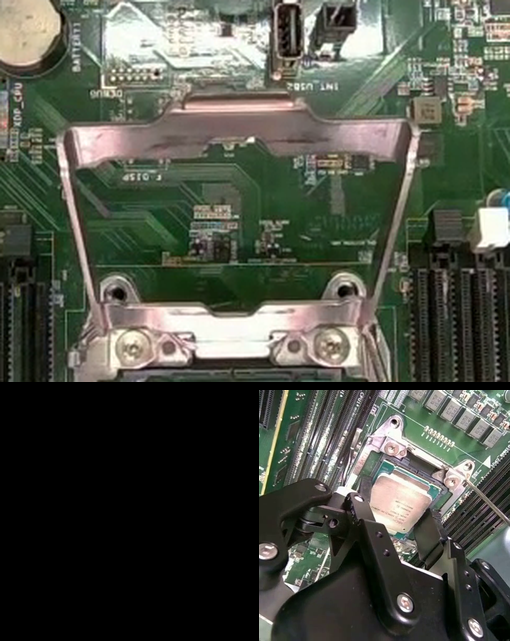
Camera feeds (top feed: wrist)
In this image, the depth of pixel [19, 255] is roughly 14.1cm.
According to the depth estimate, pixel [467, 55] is 17.1cm from the camera.
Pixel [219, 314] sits 15.6cm from the camera.
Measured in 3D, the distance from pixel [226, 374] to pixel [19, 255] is 5.5cm.
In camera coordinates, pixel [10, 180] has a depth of 16.0cm.
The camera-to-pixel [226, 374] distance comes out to 15.4cm.
